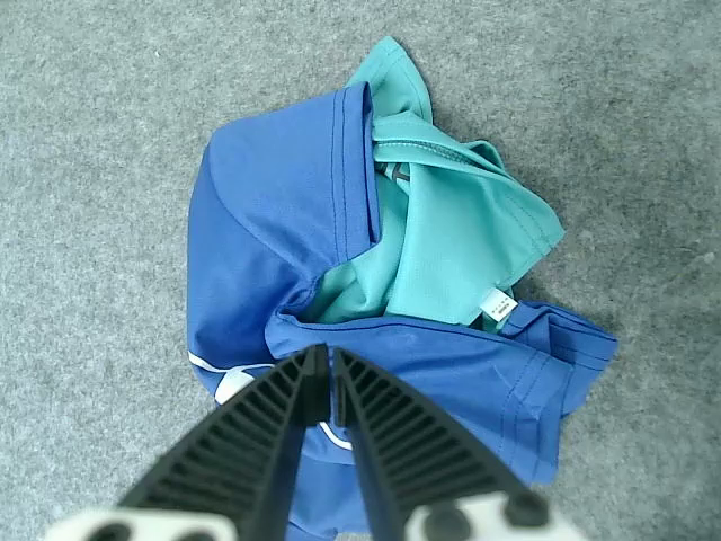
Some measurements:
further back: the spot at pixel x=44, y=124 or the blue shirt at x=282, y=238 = The spot at pixel x=44, y=124
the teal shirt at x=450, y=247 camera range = 256 mm
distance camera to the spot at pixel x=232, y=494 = 84 mm
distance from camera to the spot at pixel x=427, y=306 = 264 mm
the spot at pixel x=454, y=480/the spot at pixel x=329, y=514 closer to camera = The spot at pixel x=454, y=480
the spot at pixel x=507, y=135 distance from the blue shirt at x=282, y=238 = 144 mm
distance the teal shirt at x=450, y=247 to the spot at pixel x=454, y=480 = 180 mm
